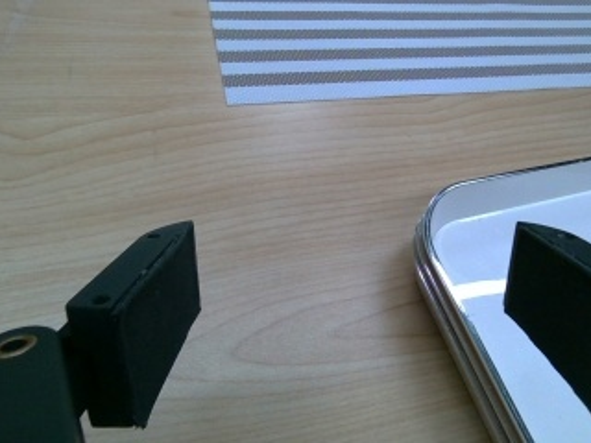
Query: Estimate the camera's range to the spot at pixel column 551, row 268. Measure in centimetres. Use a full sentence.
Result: From the lens, the spot at pixel column 551, row 268 is about 8.0 centimetres away.
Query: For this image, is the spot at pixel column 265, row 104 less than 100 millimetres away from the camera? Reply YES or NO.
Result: NO
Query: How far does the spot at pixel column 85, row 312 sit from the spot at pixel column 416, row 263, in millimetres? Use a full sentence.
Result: The spot at pixel column 416, row 263 and the spot at pixel column 85, row 312 are 126 millimetres apart.
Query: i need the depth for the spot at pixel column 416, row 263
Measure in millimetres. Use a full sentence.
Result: The spot at pixel column 416, row 263 appears at a camera distance of 160 millimetres.
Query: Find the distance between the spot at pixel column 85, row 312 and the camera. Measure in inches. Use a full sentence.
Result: Seen from the camera, the spot at pixel column 85, row 312 lies at a depth of 2.6 inches.
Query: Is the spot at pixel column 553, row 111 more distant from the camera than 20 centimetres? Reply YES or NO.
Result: YES
